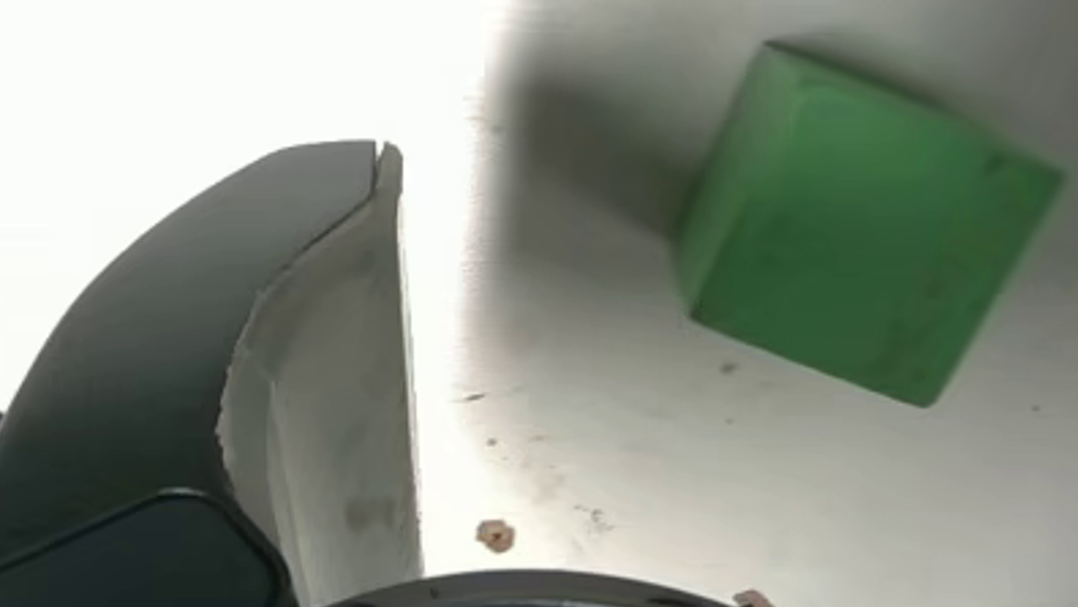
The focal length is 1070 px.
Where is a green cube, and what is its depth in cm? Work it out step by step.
Location: (861, 224)
Opposite edges: (801, 361), (916, 103)
Apparent size = sqrt((916 - 801)^2 + (361 - 103)^2) = 282 px
Real size ≈ 4.1 cm
Depth = focal length * real size / apparent size = 1070 * 4.1 / 282 = 15.6 cm
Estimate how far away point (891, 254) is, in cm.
15.4
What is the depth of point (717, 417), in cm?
20.9
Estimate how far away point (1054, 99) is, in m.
0.180
